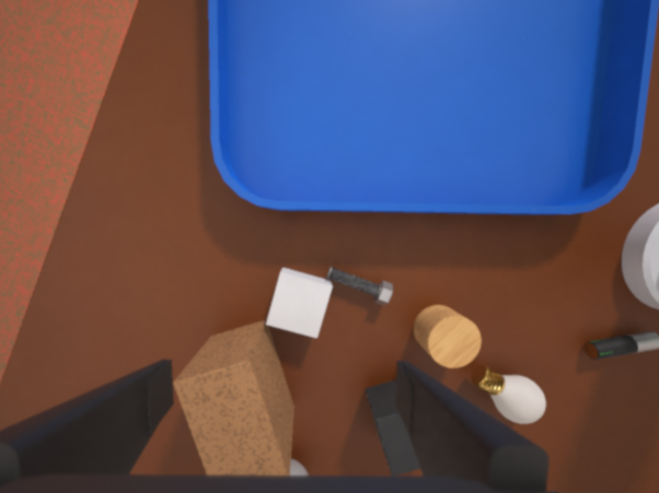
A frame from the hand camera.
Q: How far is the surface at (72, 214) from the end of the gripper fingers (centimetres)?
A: 23.1 cm.
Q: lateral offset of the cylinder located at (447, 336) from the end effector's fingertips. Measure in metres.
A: Right by 0.104 m.
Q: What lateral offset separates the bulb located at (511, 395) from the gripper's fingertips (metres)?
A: Right by 0.156 m.
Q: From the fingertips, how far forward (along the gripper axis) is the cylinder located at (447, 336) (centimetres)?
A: 11.4 cm.
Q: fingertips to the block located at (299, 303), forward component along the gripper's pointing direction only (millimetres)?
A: 122 mm.
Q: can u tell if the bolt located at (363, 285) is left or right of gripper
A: Right.
